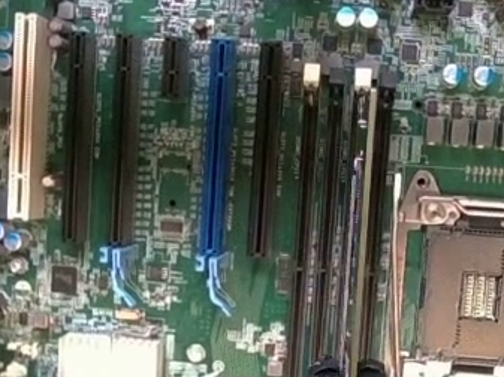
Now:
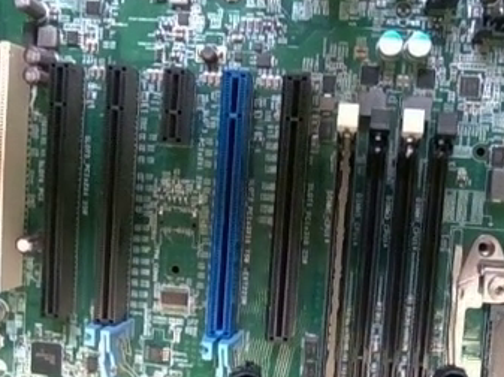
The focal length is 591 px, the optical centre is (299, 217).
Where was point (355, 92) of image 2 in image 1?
[318, 56]
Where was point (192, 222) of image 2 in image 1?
[186, 163]
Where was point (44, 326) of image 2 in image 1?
[62, 252]
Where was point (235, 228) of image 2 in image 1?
[222, 167]
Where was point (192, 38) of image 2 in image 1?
[186, 12]
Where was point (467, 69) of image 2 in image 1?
[407, 38]
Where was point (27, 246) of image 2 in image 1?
[51, 182]
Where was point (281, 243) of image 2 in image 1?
[260, 179]
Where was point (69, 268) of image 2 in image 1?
[84, 202]
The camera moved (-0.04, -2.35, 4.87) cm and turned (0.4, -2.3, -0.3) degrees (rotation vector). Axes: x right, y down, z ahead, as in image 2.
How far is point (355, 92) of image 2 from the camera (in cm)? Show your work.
Same point in image 1: (318, 56)
Lens distortion: small
Corrected for the turn = (318, 56) rotated by (-0.4, 2.3, 0.3) degrees = (343, 60)
Disparity in y = 60 − 92 = -32 px
Pixels from centre = 60 − 217 = -157 px
Depth = (focal length × move down − pixels from centre × move ahead) / disparity = (591 × (-2.35) − (-157) × 4.87) / (-32) = (-1388.85 − (-764.59)) / (-32) = -624.26 / (-32) = 19.5 cm
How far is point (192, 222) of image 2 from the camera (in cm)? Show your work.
Same point in image 1: (186, 163)
Lens distortion: small
Corrected for the turn = (186, 163) rotated by (-0.4, 2.3, 0.3) degrees = (211, 167)
Disparity in y = 167 − 222 = -55 px
Pixels from centre = 167 − 217 = -50 px
Depth = (focal length × move down − pixels from centre × move ahead) / disparity = (591 × (-2.35) − (-50) × 4.87) / (-55) = (-1388.85 − (-243.5)) / (-55) = -1145.35 / (-55) = 20.8 cm
